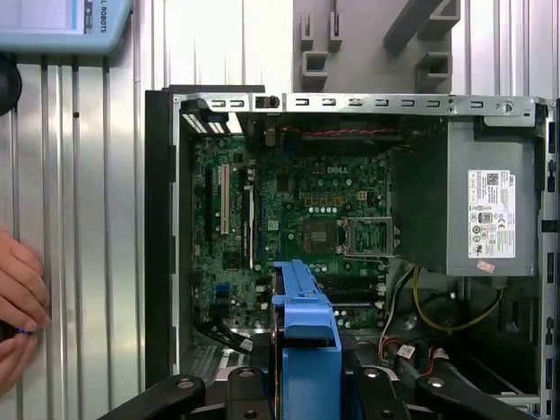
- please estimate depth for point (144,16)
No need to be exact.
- ~0.47 m.
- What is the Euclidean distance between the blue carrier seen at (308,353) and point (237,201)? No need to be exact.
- ~0.33 m.
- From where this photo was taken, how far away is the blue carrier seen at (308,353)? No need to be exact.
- ~0.13 m.
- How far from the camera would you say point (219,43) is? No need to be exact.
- ~0.47 m.
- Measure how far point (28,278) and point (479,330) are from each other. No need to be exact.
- ~0.54 m.
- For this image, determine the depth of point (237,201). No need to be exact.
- ~0.44 m.
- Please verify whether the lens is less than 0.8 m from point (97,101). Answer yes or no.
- Yes.
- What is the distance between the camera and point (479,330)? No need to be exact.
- ~0.41 m.
